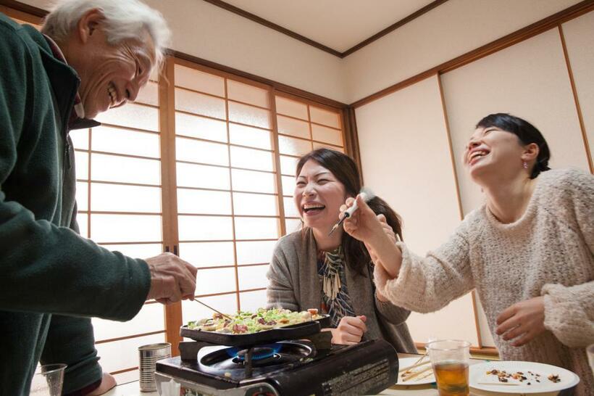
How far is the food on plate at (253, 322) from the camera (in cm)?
111.9
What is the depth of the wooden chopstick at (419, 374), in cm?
107.7
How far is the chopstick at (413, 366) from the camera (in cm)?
116.3
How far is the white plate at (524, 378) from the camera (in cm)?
96.5
